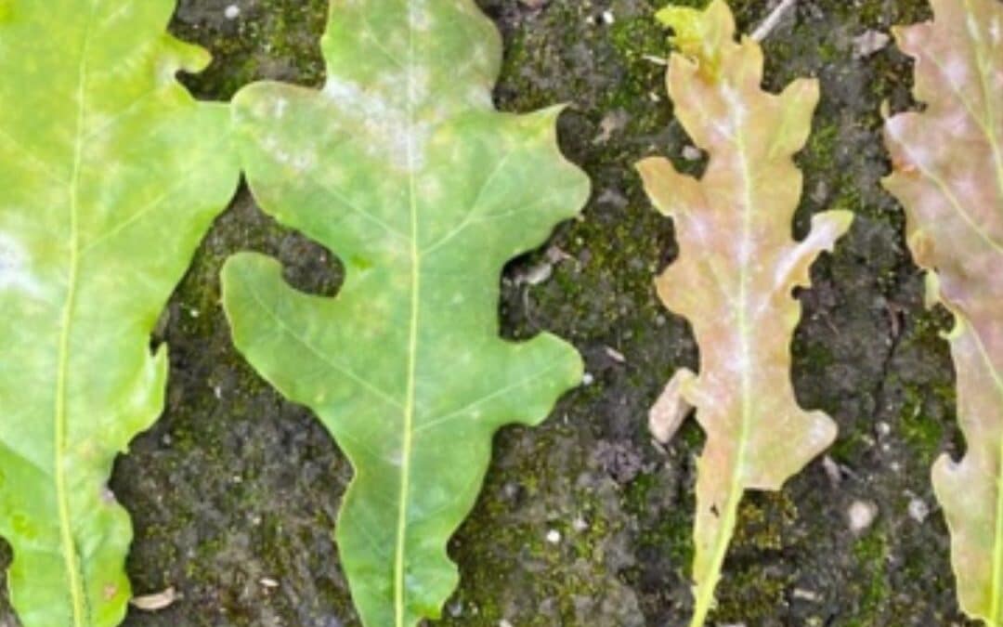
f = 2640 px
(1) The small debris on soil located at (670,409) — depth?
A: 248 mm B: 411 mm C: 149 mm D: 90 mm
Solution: B: 411 mm
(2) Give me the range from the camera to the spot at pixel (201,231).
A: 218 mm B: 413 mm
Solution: B: 413 mm
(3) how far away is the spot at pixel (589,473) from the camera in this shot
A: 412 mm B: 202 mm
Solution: A: 412 mm
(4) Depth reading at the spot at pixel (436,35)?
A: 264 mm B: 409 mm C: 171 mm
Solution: B: 409 mm
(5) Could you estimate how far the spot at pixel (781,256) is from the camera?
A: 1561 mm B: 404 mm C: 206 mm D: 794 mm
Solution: B: 404 mm
